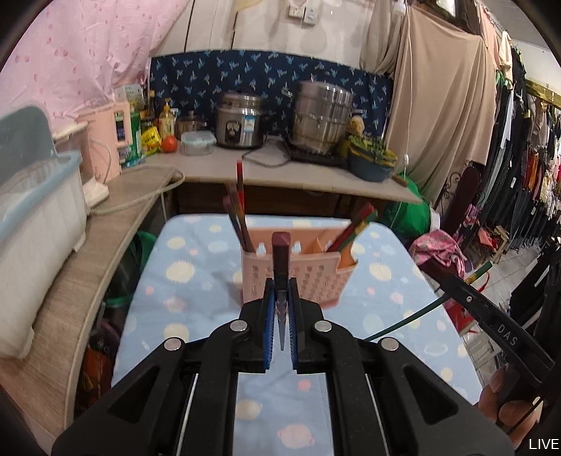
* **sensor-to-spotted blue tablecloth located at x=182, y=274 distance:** 39.8 cm.
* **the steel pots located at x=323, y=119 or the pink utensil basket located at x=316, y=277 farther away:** The steel pots.
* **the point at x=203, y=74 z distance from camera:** 90.8 cm.
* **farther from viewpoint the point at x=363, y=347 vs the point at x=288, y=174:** The point at x=288, y=174.
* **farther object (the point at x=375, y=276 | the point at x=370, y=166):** The point at x=370, y=166.
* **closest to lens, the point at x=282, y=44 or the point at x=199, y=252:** The point at x=199, y=252.
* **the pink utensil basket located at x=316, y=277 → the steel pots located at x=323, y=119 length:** 72.9 cm.
